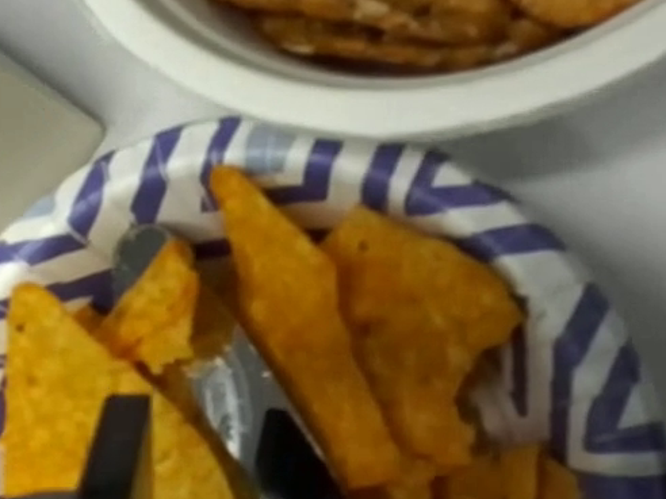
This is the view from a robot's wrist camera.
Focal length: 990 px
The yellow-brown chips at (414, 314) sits 0.173 m from the camera.
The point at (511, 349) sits 0.175 m from the camera.
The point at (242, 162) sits 0.184 m from the camera.
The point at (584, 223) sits 0.208 m from the camera.
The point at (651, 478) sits 0.163 m from the camera.
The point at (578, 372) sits 0.166 m from the camera.
